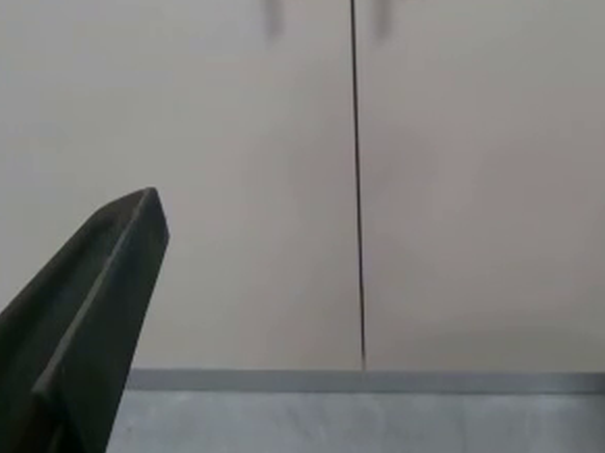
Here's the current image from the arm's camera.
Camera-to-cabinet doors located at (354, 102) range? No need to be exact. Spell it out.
Five hundred three millimetres

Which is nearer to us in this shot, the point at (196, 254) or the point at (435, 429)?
The point at (196, 254)

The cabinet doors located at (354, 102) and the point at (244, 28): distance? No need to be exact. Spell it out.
Ninety-six millimetres

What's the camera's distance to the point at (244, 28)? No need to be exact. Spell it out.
Four hundred seventy-two millimetres

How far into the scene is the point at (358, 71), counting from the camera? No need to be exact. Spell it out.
Four hundred eighty-three millimetres

